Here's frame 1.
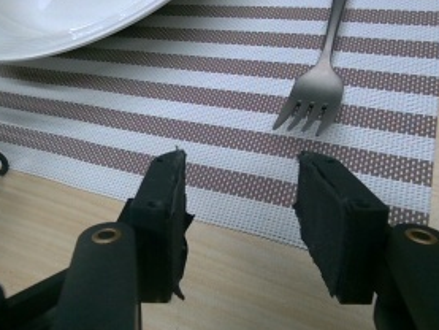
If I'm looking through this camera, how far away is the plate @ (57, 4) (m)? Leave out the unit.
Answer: 0.246
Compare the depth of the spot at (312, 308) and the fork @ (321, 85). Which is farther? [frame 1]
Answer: fork @ (321, 85)
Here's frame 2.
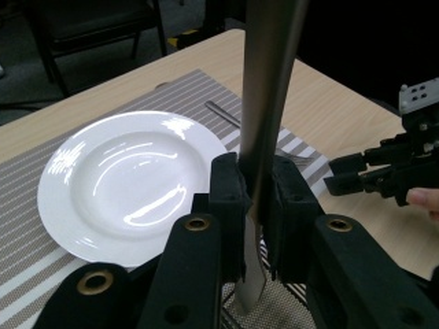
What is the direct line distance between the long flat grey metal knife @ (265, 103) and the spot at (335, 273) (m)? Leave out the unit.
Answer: 0.041
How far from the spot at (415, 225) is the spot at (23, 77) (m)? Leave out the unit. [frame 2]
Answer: 1.706
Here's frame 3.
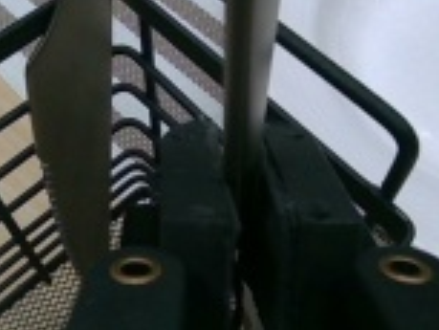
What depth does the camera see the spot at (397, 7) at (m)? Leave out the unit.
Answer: 0.288
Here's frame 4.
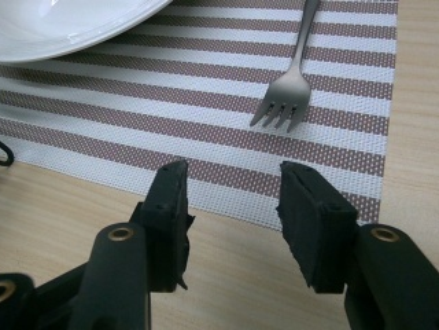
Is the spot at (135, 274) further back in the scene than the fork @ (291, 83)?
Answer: No
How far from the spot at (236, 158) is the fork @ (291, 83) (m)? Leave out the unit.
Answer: 0.055
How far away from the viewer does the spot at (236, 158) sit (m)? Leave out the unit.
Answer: 0.153
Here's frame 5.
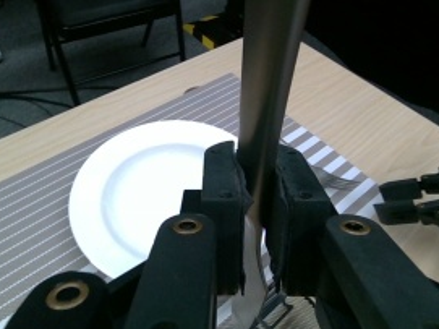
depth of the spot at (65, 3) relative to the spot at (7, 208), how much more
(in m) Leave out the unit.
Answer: 0.664
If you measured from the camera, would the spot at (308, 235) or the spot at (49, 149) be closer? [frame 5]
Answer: spot at (308, 235)
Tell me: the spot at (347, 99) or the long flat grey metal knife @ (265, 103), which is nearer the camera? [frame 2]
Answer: long flat grey metal knife @ (265, 103)
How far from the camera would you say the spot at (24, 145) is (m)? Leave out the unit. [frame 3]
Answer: 0.254
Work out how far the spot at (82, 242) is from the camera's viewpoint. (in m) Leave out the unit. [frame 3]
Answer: 0.169
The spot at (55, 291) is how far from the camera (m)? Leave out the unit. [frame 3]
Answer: 0.226
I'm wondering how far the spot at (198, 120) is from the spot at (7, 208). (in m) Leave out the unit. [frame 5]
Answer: 0.252
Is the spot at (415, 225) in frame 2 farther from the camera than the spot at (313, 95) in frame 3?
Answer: Yes
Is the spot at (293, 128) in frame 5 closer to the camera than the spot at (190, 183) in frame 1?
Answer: No
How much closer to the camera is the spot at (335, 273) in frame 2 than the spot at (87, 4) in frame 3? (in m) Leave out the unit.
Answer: 0.062
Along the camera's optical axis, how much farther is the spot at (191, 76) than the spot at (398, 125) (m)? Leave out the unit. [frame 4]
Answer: 0.038
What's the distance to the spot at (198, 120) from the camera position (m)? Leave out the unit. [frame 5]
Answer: 0.488
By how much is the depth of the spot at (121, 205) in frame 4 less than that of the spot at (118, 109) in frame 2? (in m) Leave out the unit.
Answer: 0.302
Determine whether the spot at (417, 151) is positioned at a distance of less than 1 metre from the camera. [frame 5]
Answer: Yes
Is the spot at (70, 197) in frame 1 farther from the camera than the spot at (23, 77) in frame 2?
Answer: No
